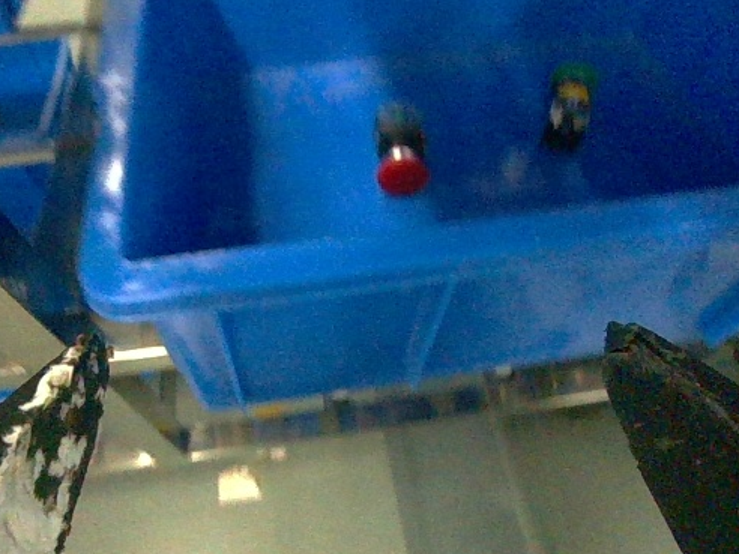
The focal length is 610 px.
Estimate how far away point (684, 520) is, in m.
0.085
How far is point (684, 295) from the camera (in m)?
0.313
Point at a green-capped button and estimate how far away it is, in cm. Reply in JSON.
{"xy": [568, 101], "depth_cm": 48.4}
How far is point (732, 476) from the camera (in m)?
0.076
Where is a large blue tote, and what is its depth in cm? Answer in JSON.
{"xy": [266, 293], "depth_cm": 22.8}
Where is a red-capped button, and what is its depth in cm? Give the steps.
Pixel: (400, 162)
Edge pixels: (384, 192), (419, 157)
Apparent size = sqrt((419 - 384)^2 + (192 - 157)^2) = 49 px
Actual size: about 3.8 cm
Depth = focal length * actual size / apparent size = 610 * 3.8 / 49 = 47.3 cm
